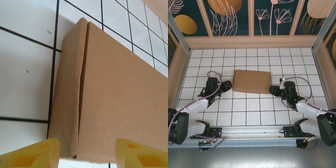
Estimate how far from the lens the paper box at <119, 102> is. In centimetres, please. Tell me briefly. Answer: Approximately 18.8 centimetres.
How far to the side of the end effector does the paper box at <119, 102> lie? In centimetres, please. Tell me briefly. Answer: Should be 4.2 centimetres to the right.
